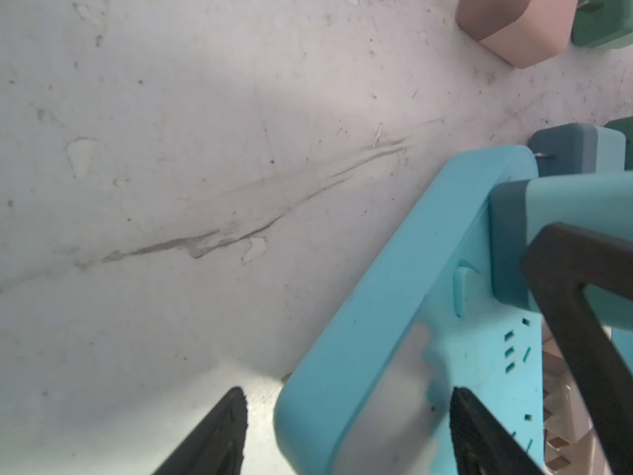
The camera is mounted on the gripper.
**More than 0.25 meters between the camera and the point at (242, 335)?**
no

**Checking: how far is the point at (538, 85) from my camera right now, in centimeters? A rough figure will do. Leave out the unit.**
15

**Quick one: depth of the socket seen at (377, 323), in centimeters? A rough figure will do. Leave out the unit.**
9

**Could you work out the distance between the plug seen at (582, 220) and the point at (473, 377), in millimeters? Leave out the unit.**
59

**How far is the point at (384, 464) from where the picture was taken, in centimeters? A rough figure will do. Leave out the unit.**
8

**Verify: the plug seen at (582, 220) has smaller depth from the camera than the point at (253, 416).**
yes

